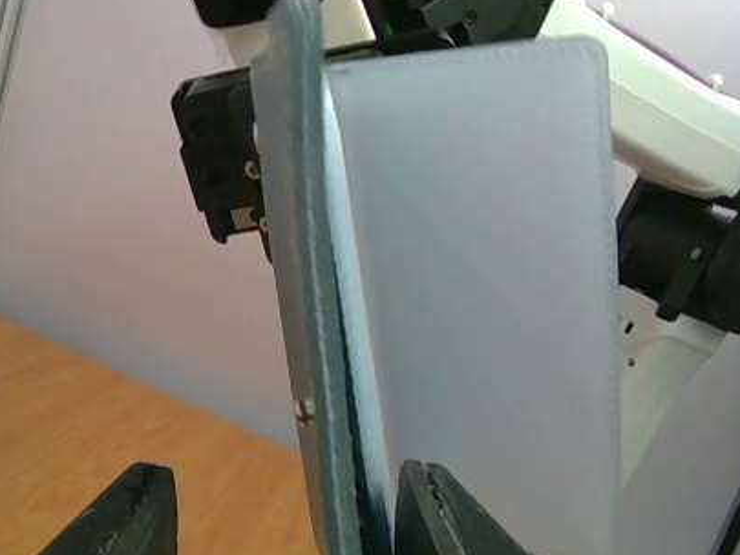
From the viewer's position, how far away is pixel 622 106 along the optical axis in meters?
0.390

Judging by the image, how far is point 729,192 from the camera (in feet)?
1.427

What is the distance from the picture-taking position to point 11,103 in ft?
2.886

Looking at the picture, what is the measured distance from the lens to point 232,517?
2.236ft

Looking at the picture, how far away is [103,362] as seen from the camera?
2.995ft

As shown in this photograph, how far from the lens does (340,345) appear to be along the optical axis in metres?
0.086

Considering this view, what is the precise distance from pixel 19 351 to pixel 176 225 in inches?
9.61

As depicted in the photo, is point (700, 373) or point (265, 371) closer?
point (700, 373)

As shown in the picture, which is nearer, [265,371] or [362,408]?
[362,408]

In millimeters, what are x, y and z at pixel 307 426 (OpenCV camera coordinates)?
(-8, 19, 92)

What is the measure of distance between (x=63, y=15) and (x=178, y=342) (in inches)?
17.31

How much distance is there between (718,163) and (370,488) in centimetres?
39.7

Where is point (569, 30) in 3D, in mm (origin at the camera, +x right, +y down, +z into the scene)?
(94, -119, 350)

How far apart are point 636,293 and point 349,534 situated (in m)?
0.438

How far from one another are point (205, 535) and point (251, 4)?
538mm

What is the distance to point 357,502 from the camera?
8.9cm

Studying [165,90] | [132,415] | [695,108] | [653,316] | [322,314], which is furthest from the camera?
[165,90]

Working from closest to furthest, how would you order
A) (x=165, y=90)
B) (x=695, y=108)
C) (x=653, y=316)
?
(x=695, y=108) < (x=653, y=316) < (x=165, y=90)

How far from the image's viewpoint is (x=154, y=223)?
2.858ft

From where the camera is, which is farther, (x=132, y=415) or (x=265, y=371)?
(x=265, y=371)

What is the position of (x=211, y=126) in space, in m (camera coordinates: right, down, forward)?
(-0.056, -0.053, 0.243)

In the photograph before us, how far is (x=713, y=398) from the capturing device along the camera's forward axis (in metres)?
0.798

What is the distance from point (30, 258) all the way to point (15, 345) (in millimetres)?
137
